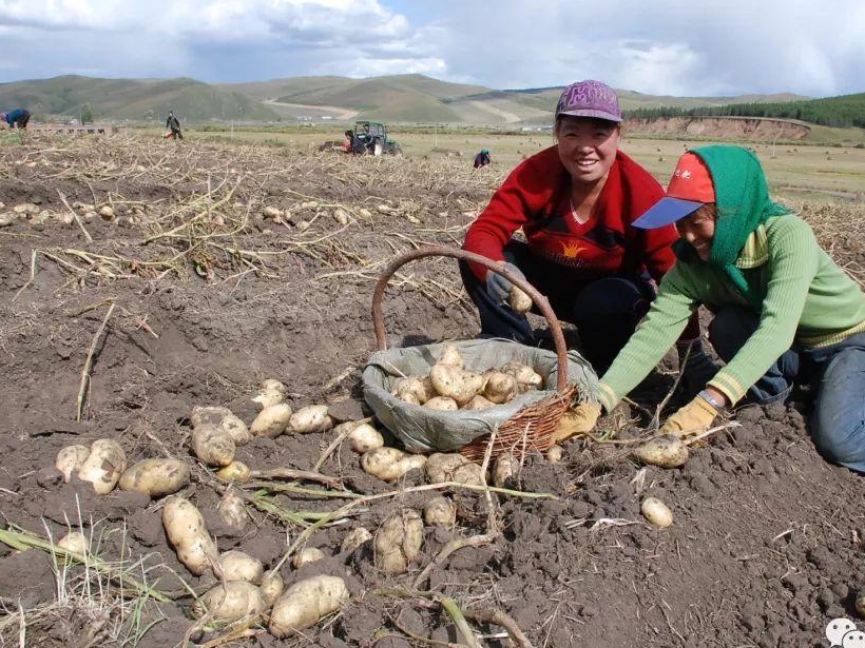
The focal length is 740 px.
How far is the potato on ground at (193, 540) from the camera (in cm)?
238.5
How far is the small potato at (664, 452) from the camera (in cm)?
270.1
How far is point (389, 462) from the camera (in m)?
2.861
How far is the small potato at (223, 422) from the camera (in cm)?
296.5
